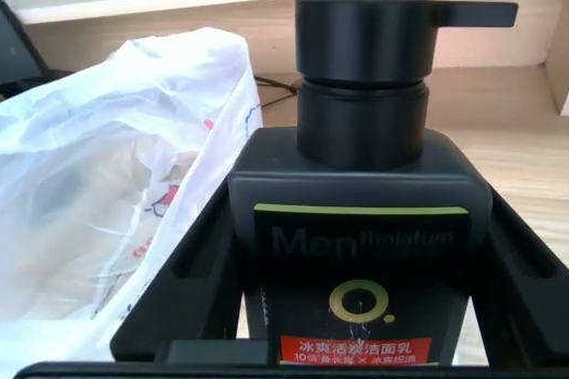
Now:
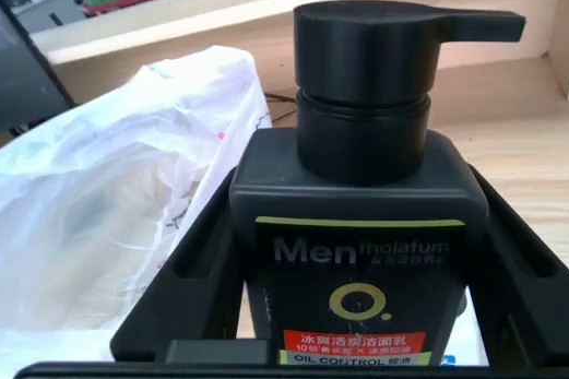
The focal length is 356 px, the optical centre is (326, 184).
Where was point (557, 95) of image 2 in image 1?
[550, 109]
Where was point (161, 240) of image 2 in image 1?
[138, 225]
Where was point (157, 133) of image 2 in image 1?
[139, 114]
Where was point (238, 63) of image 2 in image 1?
[230, 49]
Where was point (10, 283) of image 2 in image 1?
out of view
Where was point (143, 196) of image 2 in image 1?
[120, 177]
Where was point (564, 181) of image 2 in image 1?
[551, 200]
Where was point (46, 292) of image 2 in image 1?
[11, 274]
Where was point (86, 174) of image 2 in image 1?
[59, 152]
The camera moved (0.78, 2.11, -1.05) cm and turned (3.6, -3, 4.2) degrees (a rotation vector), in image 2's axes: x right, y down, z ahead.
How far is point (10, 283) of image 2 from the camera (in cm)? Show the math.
Same point in image 1: out of view, so can't triangulate
Depth ≈ 34.4 cm
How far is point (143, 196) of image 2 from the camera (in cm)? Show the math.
Same point in image 1: (120, 177)
Lens distortion: small
Without the rotation = (120, 177) rotated by (-3.6, 3, -4.2) degrees = (145, 213)
Parallax in y = 213 - 196 = 17 px
Pixels from centre = 213 - 184 = 29 px
Depth = (focal length · move down - pixels from centre · move ahead) / parallax = (356 · 2.11 - 29 · (-1.05)) / 17 = (751.16 - (-30.45)) / 17 = 781.61 / 17 = 46.0 cm
